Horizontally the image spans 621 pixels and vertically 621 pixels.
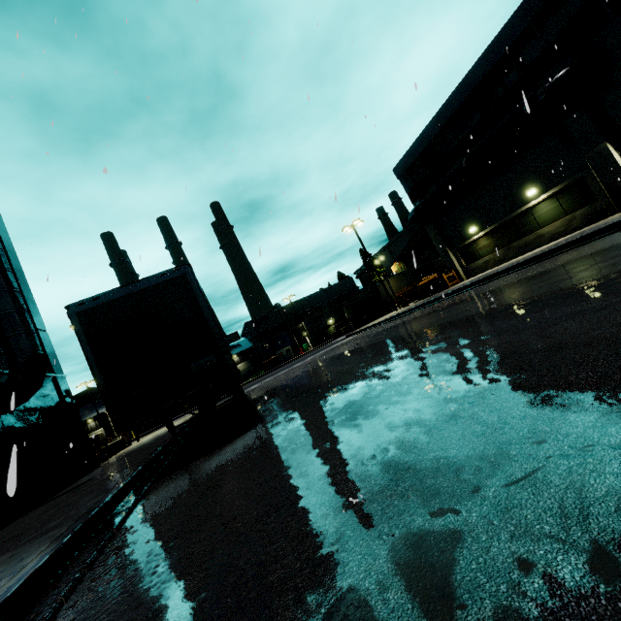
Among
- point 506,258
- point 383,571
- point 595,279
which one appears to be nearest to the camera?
point 383,571

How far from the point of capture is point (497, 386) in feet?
9.28

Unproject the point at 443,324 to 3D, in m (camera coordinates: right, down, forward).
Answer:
(3.57, 0.38, 8.30)

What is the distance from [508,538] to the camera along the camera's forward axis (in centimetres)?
130

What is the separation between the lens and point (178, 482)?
5.19 metres

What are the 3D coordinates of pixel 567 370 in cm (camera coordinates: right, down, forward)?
(206, 48, 250)

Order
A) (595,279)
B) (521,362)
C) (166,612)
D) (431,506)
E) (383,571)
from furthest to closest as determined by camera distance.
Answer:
(595,279) > (521,362) > (166,612) > (431,506) > (383,571)

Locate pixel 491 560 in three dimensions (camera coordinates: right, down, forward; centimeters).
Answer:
(72, 100, 124)

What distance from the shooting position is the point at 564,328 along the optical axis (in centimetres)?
349

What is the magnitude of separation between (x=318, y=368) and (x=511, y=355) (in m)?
10.6

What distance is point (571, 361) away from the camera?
2.61m

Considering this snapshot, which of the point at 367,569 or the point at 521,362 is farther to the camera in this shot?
the point at 521,362

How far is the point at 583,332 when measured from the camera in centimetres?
310

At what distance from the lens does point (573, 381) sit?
227 centimetres

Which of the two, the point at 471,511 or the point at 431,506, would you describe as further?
the point at 431,506

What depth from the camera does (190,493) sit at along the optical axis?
422cm

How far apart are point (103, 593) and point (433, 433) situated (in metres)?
3.04

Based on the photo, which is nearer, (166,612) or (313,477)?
(166,612)

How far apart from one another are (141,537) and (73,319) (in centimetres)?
487

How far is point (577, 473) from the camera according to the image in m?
1.46

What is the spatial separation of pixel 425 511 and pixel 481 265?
24307 millimetres

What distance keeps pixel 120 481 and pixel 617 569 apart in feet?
25.2

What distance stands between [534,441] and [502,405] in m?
0.64
